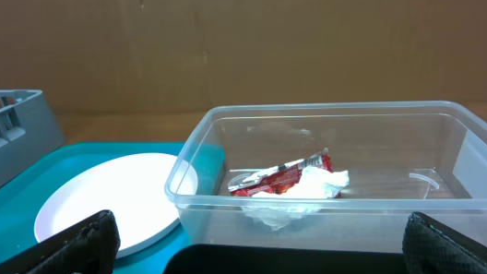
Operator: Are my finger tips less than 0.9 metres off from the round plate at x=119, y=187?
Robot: Yes.
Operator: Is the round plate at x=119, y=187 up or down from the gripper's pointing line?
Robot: Down.
